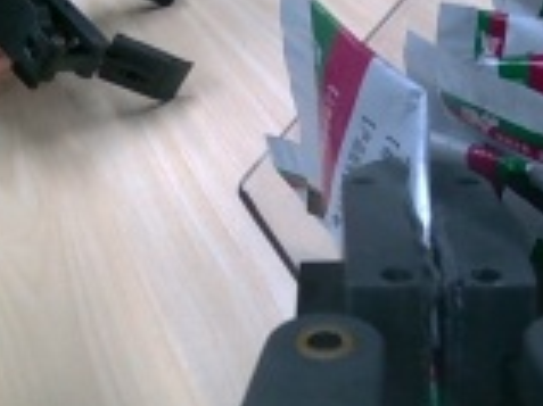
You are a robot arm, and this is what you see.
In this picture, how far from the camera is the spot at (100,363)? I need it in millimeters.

Approximately 269 millimeters

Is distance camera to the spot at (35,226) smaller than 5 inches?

No

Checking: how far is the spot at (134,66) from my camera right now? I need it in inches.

Approximately 13.6 inches

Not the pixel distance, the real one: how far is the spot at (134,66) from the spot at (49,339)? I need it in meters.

Approximately 0.131 meters

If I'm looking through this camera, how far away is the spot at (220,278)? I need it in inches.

Approximately 11.0 inches

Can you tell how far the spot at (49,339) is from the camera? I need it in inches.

Approximately 11.1 inches

